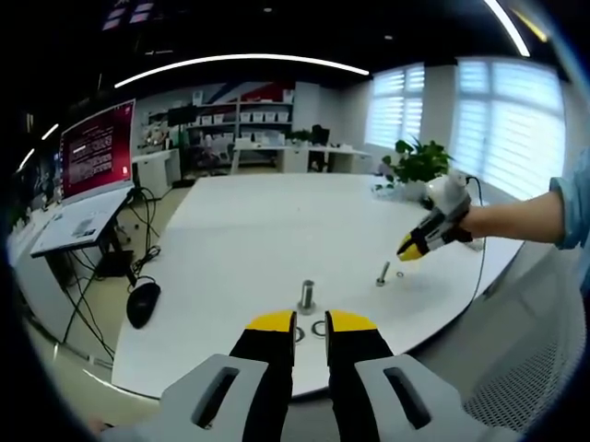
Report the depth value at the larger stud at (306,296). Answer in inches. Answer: 12.5 inches
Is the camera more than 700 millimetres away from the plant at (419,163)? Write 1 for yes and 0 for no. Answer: 1
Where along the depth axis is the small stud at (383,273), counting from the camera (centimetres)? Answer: 40.8 centimetres
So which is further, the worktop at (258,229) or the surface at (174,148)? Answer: the surface at (174,148)
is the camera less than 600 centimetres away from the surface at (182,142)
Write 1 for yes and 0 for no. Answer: 1
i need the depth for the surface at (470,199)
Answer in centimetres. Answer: 25.8 centimetres
